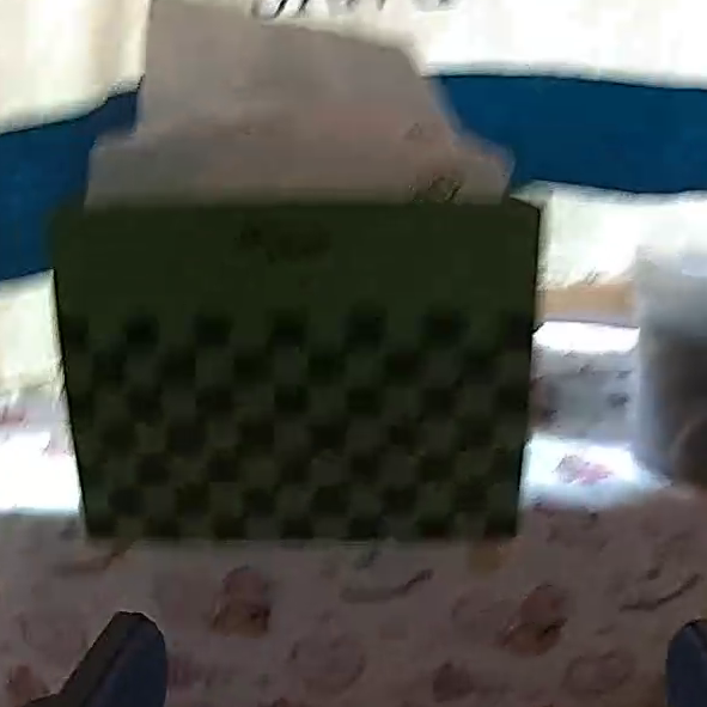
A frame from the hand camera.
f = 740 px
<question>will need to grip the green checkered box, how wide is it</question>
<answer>0.166 m</answer>
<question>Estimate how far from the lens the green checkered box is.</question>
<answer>0.250 m</answer>
